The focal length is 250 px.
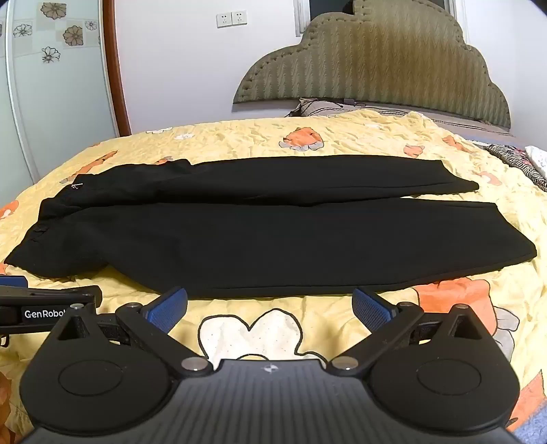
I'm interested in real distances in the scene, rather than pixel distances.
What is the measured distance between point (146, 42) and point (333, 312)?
1748 millimetres

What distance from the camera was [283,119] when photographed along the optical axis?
794mm

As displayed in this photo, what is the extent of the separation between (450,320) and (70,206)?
0.505 metres

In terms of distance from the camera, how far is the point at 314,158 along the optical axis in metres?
0.442

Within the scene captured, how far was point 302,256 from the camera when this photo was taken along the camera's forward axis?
243 mm

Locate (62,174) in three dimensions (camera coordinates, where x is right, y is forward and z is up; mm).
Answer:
(-639, 566, 179)

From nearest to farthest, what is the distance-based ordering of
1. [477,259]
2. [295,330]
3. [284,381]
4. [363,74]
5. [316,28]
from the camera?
1. [284,381]
2. [295,330]
3. [477,259]
4. [316,28]
5. [363,74]

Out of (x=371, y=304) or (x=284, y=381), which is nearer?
(x=284, y=381)

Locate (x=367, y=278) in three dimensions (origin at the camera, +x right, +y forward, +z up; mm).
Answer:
(88, 224, -43)

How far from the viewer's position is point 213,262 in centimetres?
23.8

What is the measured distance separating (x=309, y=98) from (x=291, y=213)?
1.262m

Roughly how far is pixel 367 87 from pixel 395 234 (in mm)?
1400

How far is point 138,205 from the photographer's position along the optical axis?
1.144 ft

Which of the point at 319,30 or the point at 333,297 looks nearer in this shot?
the point at 333,297

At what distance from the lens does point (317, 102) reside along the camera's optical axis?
3.933ft

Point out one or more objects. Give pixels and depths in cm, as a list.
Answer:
- padded green headboard (376, 61): 117.8 cm

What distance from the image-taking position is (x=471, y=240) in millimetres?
251

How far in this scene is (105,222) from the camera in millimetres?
314
